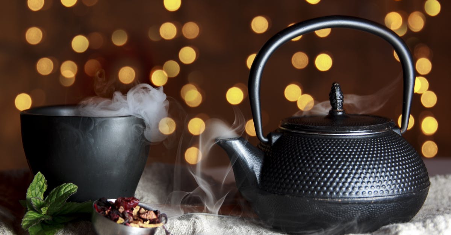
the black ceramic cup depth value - 23.8 inches.
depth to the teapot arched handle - 23.6 inches.
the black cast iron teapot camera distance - 22.9 inches.
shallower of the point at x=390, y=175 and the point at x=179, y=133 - The point at x=390, y=175.
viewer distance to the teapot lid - 24.1 inches.
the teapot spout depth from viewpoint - 23.9 inches.
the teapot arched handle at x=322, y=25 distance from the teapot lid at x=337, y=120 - 3.2 inches.
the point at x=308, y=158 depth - 23.0 inches.
